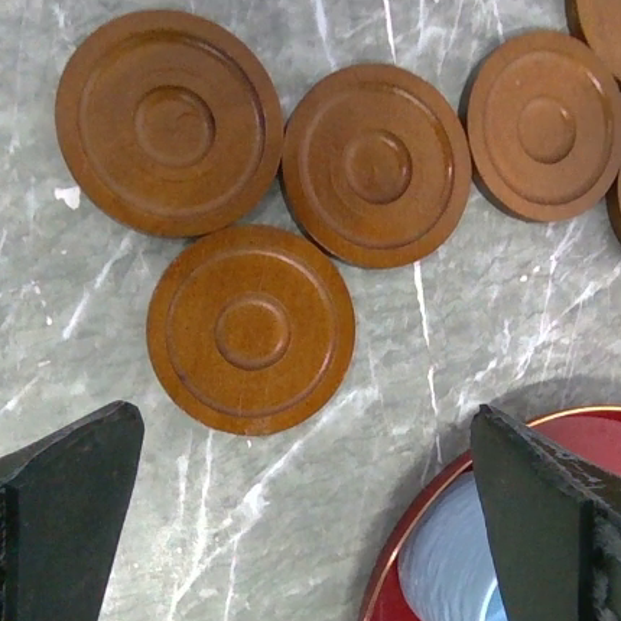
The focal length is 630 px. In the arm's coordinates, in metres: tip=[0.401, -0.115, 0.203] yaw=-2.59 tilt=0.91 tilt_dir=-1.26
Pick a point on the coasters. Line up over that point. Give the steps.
Coasters: at (253, 329)
Going straight down, the gripper lands at: (211, 368)
Offset right in the picture ≈ 0.021 m
Offset up in the picture ≈ 0.020 m
Picture right, in the arm's axes = (cos(yaw), sin(yaw)) = (cos(-2.59), sin(-2.59)) = (-0.852, -0.524)
Picture up, in the arm's axes = (-sin(yaw), cos(yaw)) = (0.524, -0.852)
Move = offset right * picture right + offset up * picture up = 0.021 * (-0.852, -0.524) + 0.020 * (0.524, -0.852) = (-0.007, -0.028) m
New position = tip + move = (0.401, -0.115) + (-0.007, -0.028) = (0.394, -0.143) m
Distance to move = sqrt((-0.007)^2 + (-0.028)^2) = 0.029 m
Lined up to begin with (within 0.02 m)? 0.029 >= 0.02, so no
